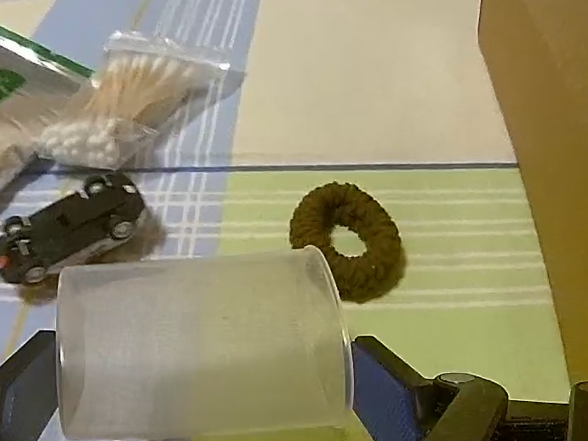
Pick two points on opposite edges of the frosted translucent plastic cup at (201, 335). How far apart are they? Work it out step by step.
Real span ≈ 4.2 cm
Endpoints: (195, 257), (209, 437)
Apparent span = √((209 - 195)² + (437 - 257)²) = 181 px
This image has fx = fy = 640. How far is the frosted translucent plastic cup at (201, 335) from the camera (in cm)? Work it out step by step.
Distance from the camera = focal length · real span / apparent span = 640 · 4.2 / 181 = 14.9 cm
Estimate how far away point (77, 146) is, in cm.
28.7
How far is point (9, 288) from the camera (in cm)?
25.8
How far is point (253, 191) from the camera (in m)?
0.28
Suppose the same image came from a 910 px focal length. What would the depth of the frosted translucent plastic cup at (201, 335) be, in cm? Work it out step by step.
Distance from the camera = focal length · real span / apparent span = 910 · 4.2 / 181 = 21.1 cm
